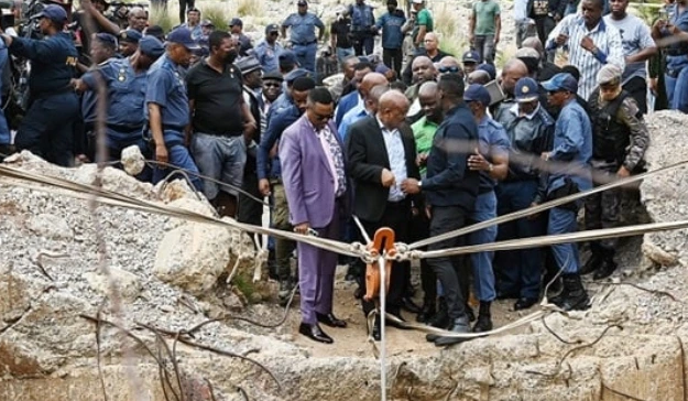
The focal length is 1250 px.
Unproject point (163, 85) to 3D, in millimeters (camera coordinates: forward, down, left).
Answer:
(8347, -761, 1189)

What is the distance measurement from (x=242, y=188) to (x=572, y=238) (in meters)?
4.28

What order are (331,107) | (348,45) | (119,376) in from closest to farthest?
(119,376)
(331,107)
(348,45)

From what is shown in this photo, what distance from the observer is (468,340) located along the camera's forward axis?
6637 millimetres

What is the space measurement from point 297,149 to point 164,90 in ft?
4.31

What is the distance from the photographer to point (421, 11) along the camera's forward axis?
17436 mm

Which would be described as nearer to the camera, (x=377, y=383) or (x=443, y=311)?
(x=377, y=383)

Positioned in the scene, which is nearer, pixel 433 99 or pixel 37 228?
pixel 37 228

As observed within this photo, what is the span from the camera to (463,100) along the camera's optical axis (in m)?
7.84

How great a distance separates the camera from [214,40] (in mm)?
8580

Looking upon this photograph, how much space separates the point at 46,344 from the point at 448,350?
2024 mm

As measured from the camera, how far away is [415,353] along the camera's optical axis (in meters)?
6.64

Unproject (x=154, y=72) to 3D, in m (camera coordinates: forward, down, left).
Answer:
(8.37, -0.85, 1.25)

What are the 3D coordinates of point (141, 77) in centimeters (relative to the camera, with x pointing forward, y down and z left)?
(922, -90, 147)

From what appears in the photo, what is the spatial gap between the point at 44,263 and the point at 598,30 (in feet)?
15.7

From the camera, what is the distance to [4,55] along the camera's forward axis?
26.1 feet

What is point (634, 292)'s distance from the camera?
22.0ft

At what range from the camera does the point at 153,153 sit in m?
8.82

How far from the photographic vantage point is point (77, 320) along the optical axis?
6058mm

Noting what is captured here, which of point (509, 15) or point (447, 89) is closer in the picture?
point (447, 89)

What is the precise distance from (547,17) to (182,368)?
868 centimetres

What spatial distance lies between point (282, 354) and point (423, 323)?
6.16 ft

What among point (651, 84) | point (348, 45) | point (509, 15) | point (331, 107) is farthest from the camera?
point (509, 15)
